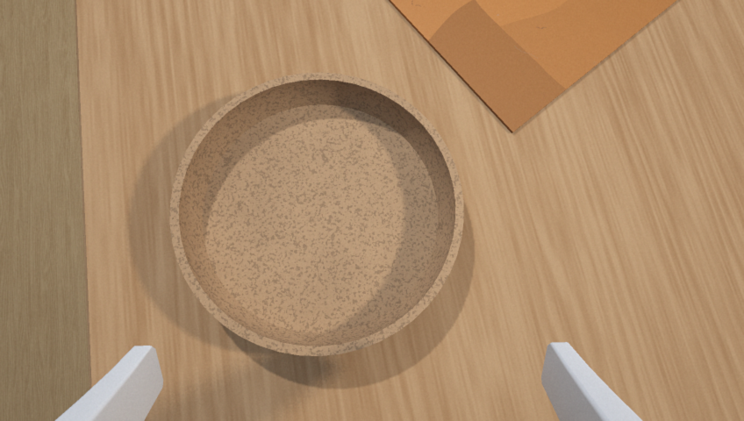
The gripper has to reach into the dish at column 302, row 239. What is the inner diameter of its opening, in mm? 107 mm
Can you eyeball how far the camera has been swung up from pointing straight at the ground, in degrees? 14 deg
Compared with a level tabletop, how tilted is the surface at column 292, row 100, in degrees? 70 deg
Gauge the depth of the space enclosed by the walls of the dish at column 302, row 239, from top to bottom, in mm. 15 mm
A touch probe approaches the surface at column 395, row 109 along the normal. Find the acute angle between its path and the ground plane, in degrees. 11 deg
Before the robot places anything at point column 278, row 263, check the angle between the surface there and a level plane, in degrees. 0 deg
